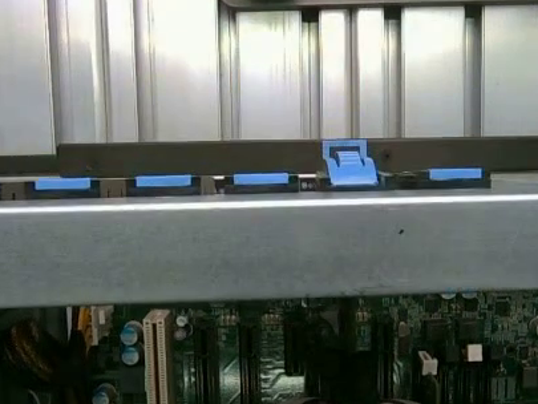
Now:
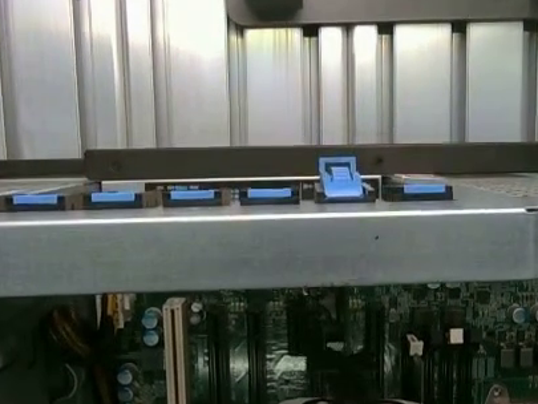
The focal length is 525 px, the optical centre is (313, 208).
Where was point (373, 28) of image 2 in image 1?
[380, 12]
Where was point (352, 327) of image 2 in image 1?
[357, 343]
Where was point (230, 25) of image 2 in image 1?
[221, 9]
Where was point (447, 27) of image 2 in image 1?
[459, 11]
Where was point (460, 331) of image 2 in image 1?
[478, 347]
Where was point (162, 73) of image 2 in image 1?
[146, 65]
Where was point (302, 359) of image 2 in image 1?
[300, 379]
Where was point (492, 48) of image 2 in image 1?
[509, 35]
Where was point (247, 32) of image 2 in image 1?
[240, 16]
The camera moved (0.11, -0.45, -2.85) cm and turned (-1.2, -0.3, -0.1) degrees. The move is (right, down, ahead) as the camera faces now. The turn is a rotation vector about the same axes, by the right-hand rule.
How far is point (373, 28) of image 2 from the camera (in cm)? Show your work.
Same point in image 1: (380, 12)
Lens distortion: small
With the camera's turn undone = (380, 12) rotated by (1.2, 0.3, 0.1) degrees = (384, -1)
Parallax in y = -1 - 28 = -29 px
Pixels from centre = -1 - 208 = -209 px
Depth = (focal length * move down - pixels from centre * move ahead) / parallax = (525 * (-0.45) - (-209) * (-2.85)) / (-29) = (-236.25 - 595.65) / (-29) = -831.9 / (-29) = 28.7 cm
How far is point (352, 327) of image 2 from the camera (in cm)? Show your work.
Same point in image 1: (357, 343)
Lens distortion: small
With the camera's turn undone = (357, 343) rotated by (1.2, 0.3, 0.1) degrees = (359, 331)
Parallax in x = 359 - 352 = 7 px, too small to triangulate
Depth: about 27.4 cm
